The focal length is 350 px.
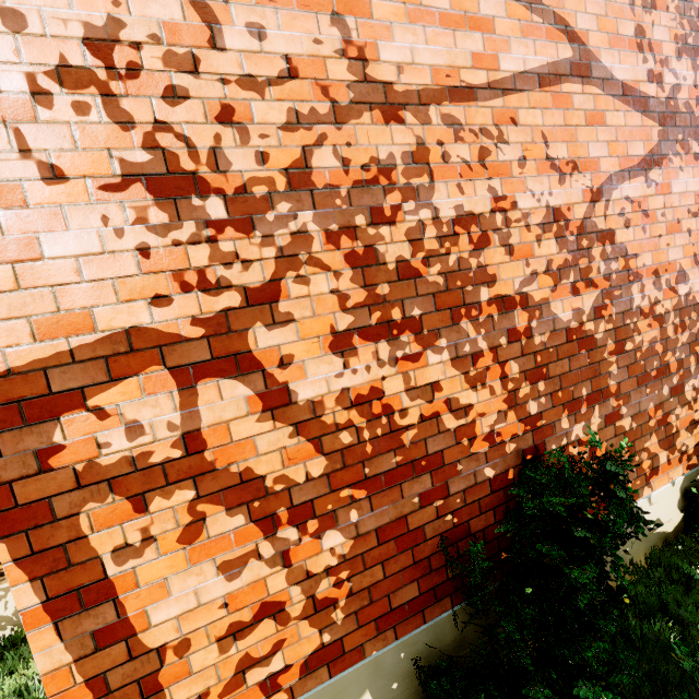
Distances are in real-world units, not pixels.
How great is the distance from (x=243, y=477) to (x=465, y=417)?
5.32ft

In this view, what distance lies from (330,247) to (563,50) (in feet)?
8.52

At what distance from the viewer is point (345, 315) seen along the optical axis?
2232 mm

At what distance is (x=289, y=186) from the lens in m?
2.06

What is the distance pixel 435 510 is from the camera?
8.41 ft

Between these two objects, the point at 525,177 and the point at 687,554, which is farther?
the point at 687,554

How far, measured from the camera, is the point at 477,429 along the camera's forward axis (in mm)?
2668

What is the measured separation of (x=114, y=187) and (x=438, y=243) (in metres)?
1.94

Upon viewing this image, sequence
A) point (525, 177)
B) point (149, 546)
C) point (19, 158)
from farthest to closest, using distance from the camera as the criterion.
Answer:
point (525, 177)
point (149, 546)
point (19, 158)

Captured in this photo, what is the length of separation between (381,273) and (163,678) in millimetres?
2677

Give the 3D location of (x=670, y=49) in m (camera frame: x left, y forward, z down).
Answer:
(-3.00, 3.27, -2.80)

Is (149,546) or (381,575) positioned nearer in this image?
(149,546)

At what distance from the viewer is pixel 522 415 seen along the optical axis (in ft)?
9.28

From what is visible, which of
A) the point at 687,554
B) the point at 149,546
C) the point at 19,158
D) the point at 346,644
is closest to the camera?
the point at 19,158

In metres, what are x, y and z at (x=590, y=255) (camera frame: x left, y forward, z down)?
(-2.08, 3.02, -0.82)

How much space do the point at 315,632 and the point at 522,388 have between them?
7.51ft

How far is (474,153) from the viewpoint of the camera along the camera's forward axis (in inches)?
99.6

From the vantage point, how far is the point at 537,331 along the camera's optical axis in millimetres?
2842

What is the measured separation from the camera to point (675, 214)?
3426mm

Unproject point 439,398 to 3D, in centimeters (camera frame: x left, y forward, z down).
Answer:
(-65, 253, 35)

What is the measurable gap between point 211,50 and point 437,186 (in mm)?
1535

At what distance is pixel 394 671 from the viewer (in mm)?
2506

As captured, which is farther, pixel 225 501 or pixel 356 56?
pixel 356 56
